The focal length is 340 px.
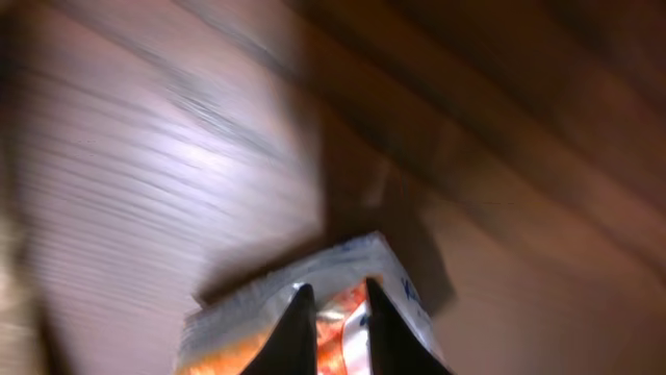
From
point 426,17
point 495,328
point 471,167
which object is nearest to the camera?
point 426,17

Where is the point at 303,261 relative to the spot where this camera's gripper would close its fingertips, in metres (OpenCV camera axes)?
(-0.008, -0.010, 0.016)

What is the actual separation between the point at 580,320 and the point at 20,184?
0.650ft

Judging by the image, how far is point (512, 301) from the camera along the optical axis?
127 millimetres

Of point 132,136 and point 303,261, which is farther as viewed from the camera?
point 303,261

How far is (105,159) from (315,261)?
2.59 inches

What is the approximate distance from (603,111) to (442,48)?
0.155ft

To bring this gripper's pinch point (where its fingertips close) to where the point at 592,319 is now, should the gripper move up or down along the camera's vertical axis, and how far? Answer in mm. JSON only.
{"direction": "down", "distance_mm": 19}

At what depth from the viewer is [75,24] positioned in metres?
0.07

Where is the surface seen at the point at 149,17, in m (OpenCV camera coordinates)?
(-0.038, -0.035, 0.070)

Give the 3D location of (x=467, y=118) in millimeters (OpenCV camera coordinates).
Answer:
(35, -17, 85)

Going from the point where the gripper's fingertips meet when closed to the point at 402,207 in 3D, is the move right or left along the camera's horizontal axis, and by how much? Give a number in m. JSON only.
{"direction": "right", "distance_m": 0.022}

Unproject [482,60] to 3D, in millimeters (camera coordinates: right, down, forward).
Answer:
(35, -29, 78)

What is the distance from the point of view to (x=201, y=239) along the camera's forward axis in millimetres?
104

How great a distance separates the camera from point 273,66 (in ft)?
0.25

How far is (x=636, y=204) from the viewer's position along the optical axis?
10.3cm

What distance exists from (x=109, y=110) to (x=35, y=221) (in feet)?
0.15

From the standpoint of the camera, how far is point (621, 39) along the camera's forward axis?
0.08 meters

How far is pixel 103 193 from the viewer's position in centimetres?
9.3

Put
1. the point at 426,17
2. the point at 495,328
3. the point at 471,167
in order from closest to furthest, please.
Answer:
the point at 426,17
the point at 471,167
the point at 495,328

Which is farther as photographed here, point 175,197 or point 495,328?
point 495,328

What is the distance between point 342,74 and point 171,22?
0.04 meters

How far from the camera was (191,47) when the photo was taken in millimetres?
74

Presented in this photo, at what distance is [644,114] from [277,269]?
0.11m

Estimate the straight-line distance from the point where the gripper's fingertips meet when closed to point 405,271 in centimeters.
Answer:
3.3

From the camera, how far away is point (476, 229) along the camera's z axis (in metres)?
0.11

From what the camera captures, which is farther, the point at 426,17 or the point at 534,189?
the point at 534,189
